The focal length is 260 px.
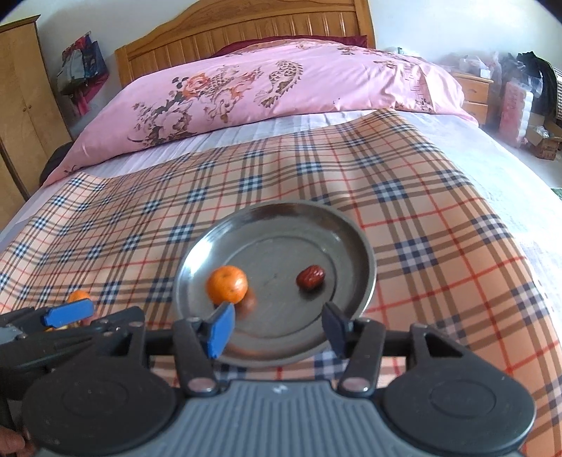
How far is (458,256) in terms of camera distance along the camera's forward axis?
22.6 cm

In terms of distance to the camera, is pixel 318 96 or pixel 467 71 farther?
pixel 467 71

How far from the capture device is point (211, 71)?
0.716 m

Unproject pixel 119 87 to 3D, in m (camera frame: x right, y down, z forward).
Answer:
(-1.356, -1.348, 1.600)

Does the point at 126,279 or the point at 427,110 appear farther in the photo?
the point at 427,110

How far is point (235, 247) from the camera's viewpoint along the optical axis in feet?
1.059

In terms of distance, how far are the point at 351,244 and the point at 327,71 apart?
0.714 meters

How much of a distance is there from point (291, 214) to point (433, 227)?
0.173m

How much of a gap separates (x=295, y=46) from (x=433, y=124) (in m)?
0.744

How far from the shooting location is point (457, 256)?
227mm

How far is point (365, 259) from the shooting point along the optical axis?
0.247 meters

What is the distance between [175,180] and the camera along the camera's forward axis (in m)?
0.488

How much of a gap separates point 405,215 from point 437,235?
0.047m

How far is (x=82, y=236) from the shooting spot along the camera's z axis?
1.474ft

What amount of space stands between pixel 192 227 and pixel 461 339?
14.25 inches

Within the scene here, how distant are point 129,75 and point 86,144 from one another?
1.359 metres

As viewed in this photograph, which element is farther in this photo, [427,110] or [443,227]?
[427,110]

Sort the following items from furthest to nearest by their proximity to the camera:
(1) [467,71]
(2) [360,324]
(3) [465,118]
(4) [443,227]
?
(1) [467,71]
(3) [465,118]
(4) [443,227]
(2) [360,324]

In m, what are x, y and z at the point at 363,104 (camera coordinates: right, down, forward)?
(0.253, -0.436, 0.695)

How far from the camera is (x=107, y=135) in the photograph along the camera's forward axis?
2.334 ft

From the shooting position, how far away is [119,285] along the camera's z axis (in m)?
0.317

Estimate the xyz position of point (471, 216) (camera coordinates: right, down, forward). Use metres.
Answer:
(0.220, -0.036, 0.243)

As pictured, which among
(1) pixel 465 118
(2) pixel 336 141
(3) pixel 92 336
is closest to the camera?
(3) pixel 92 336
